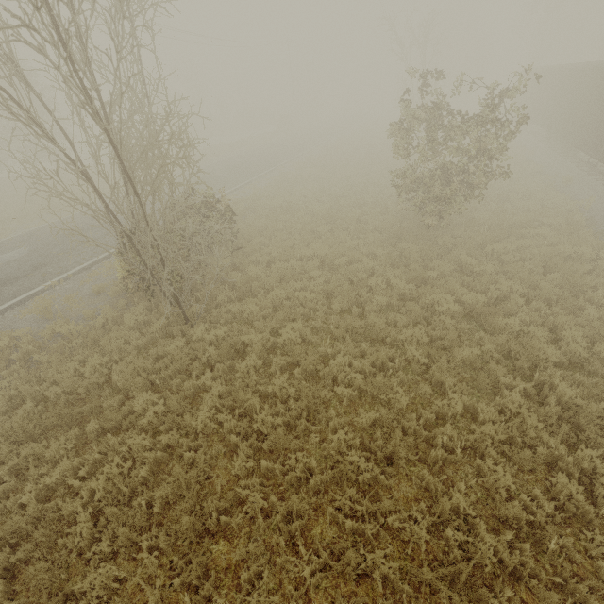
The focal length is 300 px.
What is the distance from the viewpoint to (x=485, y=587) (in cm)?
378

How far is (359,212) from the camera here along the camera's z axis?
14.5 meters

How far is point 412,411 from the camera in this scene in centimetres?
632

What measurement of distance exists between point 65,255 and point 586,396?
17.9 metres

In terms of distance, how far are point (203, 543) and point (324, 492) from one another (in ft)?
6.57

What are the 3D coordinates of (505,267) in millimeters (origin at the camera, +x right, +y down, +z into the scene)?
(6897, -1168, 10242)

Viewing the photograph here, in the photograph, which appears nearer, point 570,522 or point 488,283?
point 570,522

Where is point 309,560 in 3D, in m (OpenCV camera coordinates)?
(0.10, 3.81, 4.46)

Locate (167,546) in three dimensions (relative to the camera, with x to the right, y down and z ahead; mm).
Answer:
(-2046, 3725, 4594)

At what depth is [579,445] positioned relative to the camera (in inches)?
213

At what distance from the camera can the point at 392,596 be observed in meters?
4.09

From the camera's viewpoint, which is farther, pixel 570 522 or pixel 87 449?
pixel 87 449

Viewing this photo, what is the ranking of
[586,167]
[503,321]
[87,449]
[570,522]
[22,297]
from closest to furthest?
[570,522]
[87,449]
[503,321]
[22,297]
[586,167]

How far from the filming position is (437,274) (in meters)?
10.2

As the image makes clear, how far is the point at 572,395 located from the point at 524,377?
1017mm

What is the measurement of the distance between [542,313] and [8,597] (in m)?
12.1

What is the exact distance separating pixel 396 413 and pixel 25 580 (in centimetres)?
657

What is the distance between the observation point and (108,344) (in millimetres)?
7988

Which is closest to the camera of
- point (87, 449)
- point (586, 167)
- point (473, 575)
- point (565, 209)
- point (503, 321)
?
point (473, 575)

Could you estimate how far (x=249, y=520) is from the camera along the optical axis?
4926 mm
